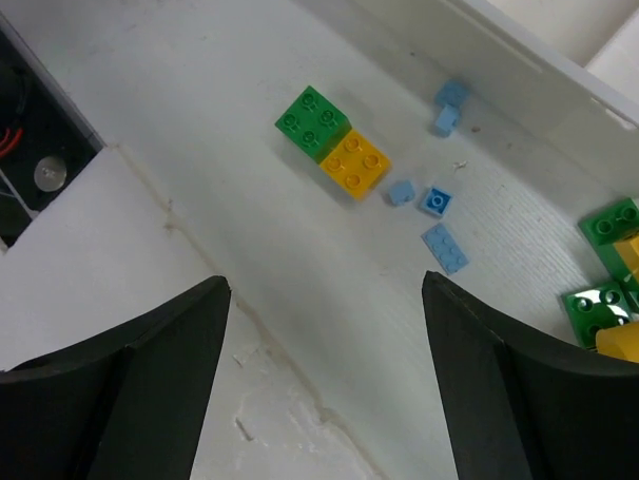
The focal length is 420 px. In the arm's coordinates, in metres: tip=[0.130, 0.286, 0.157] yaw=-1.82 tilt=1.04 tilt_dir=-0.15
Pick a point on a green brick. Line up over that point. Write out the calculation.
Green brick: at (312, 121)
Where the gripper would land: (369, 288)
Offset right in the picture ≈ -0.023 m
Offset up in the picture ≈ 0.094 m
Picture right, in the arm's axes = (cos(yaw), sin(yaw)) = (cos(-1.82), sin(-1.82)) = (-0.247, -0.969)
Picture up, in the arm's axes = (-sin(yaw), cos(yaw)) = (0.969, -0.247)
Move = offset right · picture right + offset up · picture up = -0.023 · (-0.247, -0.969) + 0.094 · (0.969, -0.247) = (0.097, -0.001) m
Goal = tip + move = (0.130, 0.286) + (0.097, -0.001) = (0.227, 0.285) m
Distance to move = √(0.097² + (-0.001)²) = 0.097 m
Lined up before moving (within 0.02 m)? 0.097 ≥ 0.02, so no
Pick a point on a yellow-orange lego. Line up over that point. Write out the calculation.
Yellow-orange lego: at (356, 166)
Where the gripper would land: (369, 288)
Offset right in the picture ≈ -0.001 m
Offset up in the picture ≈ 0.072 m
Picture right, in the arm's axes = (cos(yaw), sin(yaw)) = (cos(-1.82), sin(-1.82)) = (-0.247, -0.969)
Picture up, in the arm's axes = (-sin(yaw), cos(yaw)) = (0.969, -0.247)
Move = offset right · picture right + offset up · picture up = -0.001 · (-0.247, -0.969) + 0.072 · (0.969, -0.247) = (0.070, -0.017) m
Goal = tip + move = (0.130, 0.286) + (0.070, -0.017) = (0.200, 0.269) m
Distance to move = √(0.070² + (-0.017)²) = 0.072 m
Lined up before moving (within 0.02 m)? 0.072 ≥ 0.02, so no
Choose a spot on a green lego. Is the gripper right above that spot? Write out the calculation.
Green lego: at (596, 308)
Where the gripper would land: (369, 288)
Offset right in the picture ≈ 0.137 m
Offset up in the picture ≈ -0.015 m
Picture right, in the arm's axes = (cos(yaw), sin(yaw)) = (cos(-1.82), sin(-1.82)) = (-0.247, -0.969)
Picture up, in the arm's axes = (-sin(yaw), cos(yaw)) = (0.969, -0.247)
Move = offset right · picture right + offset up · picture up = 0.137 · (-0.247, -0.969) + (-0.015) · (0.969, -0.247) = (-0.048, -0.129) m
Goal = tip + move = (0.130, 0.286) + (-0.048, -0.129) = (0.082, 0.157) m
Distance to move = √((-0.048)² + (-0.129)²) = 0.138 m
Lined up (within 0.02 m)? 0.138 ≥ 0.02, so no
